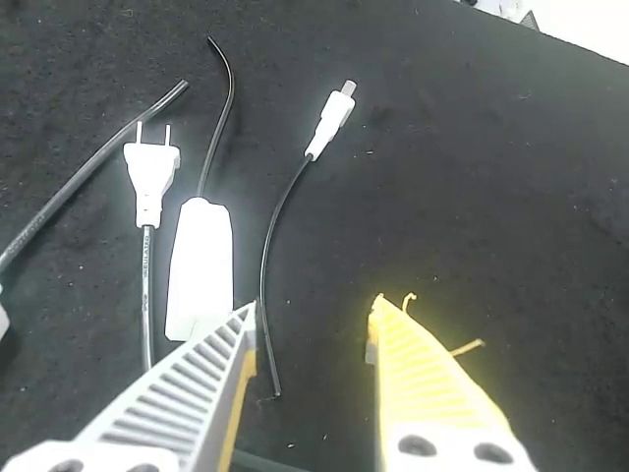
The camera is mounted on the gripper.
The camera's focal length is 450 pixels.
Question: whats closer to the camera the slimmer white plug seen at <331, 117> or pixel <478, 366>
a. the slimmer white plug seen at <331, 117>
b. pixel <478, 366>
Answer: b.

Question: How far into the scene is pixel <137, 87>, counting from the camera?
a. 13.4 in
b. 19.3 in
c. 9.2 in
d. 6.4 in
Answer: c.

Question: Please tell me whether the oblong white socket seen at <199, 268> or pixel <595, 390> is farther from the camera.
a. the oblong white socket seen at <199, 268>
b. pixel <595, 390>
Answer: b.

